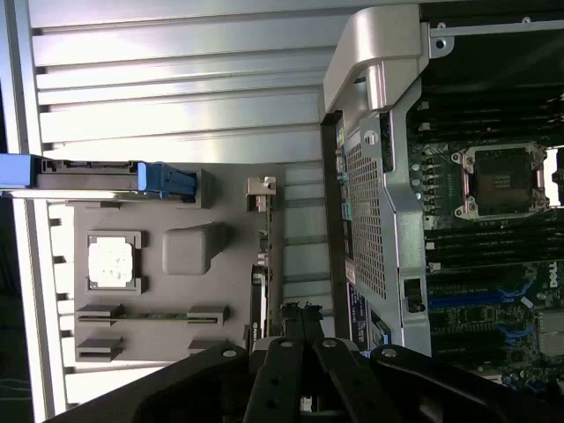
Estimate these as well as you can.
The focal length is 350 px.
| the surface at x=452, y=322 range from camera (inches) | 14.0 |
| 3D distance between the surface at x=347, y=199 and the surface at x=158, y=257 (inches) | 8.0 |
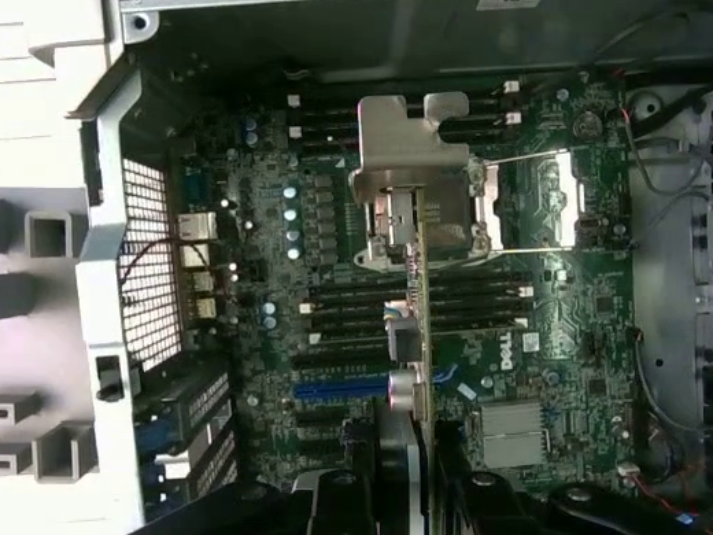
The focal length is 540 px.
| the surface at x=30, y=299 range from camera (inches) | 15.4 |
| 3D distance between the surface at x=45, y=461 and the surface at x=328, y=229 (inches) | 9.6 |
